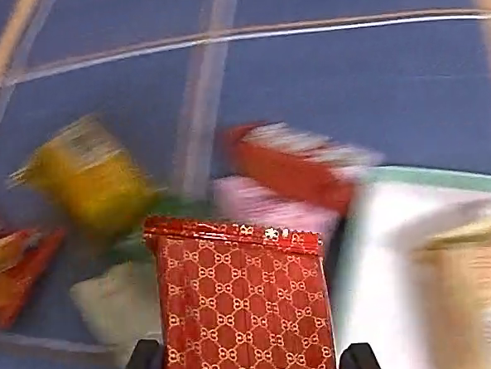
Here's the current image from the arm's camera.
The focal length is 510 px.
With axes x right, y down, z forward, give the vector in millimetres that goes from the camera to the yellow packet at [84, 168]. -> (-98, -30, 295)
